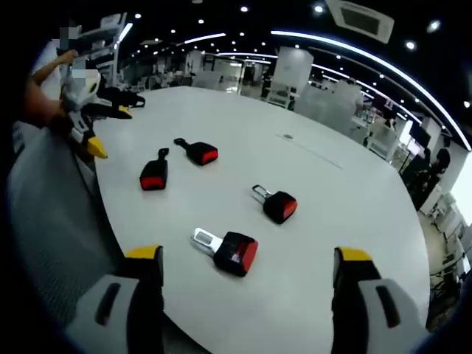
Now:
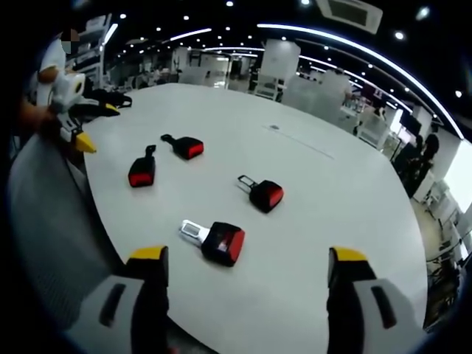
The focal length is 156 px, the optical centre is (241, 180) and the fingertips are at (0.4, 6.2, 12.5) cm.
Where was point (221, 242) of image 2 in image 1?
[234, 253]
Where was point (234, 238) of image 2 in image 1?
[248, 249]
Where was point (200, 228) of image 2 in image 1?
[213, 237]
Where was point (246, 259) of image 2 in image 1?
[258, 271]
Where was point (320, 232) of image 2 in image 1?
[329, 244]
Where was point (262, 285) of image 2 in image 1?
[272, 296]
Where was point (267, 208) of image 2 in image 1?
[280, 219]
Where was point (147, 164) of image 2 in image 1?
[159, 167]
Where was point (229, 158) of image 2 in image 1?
[243, 167]
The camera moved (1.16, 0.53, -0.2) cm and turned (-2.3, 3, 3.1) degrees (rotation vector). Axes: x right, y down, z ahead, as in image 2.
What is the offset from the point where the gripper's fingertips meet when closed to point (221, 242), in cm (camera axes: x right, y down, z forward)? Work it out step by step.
Same point in image 1: (234, 253)
Lens distortion: small
Without the rotation = (234, 253) rotated by (2.3, -3, -3.1) degrees = (230, 246)
Parallax in x = 230 - 221 = 9 px, too small to triangulate
Estimated depth ≈ 17.8 cm
Right of the camera ≈ -2.4 cm
Down from the camera ≈ 7.6 cm
From the fingertips = (right, down, depth) - fingertips = (-2.4, 7.6, 17.8) - (0.4, 6.2, 12.5) = (-2.8, 1.4, 5.3) cm
Between the fingers? no
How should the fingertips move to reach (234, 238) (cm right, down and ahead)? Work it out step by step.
Same point in image 1: (248, 249)
Lens distortion: small
Without the rotation = (248, 249) rotated by (2.3, -3, -3.1) degrees = (243, 241)
Parallax in x = 243 - 234 = 9 px, too small to triangulate
Estimated depth ≈ 18.6 cm
Right of the camera ≈ -0.8 cm
Down from the camera ≈ 7.3 cm
From the fingertips = (right, down, depth) - fingertips = (-0.8, 7.3, 18.6) - (0.4, 6.2, 12.5) = (-1.2, 1.1, 6.1) cm
Between the fingers? no
